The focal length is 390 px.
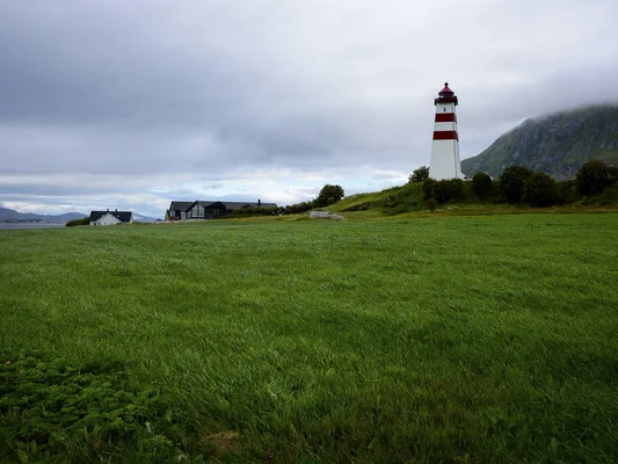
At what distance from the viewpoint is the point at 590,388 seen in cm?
431

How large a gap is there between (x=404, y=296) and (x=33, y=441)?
6.93m

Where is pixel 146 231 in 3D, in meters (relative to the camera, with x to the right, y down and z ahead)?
(-15.48, -0.04, 37.74)

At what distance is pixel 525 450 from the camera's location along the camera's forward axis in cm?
336

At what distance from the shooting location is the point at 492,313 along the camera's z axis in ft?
23.7

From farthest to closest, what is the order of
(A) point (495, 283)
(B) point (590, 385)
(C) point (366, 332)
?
(A) point (495, 283), (C) point (366, 332), (B) point (590, 385)

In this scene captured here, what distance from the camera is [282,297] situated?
886 cm

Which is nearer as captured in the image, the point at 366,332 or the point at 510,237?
the point at 366,332

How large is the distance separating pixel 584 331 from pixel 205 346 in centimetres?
596

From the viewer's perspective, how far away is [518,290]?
881cm

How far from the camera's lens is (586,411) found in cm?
390

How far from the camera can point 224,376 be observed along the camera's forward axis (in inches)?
194

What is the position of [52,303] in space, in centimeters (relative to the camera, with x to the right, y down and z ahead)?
(-567, 158, 881)

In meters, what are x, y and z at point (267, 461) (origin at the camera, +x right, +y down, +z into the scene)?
(-0.37, 2.02, 3.45)

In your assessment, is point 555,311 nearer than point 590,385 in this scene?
No

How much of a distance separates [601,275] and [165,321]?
1077cm

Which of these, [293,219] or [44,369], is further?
[293,219]

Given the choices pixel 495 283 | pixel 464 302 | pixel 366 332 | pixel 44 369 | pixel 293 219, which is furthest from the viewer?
pixel 293 219

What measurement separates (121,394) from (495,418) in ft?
13.2

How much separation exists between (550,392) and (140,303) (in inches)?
312

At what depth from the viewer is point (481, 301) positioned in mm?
8109

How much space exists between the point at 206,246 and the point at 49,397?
15.9 metres

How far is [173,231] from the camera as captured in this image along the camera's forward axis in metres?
35.6
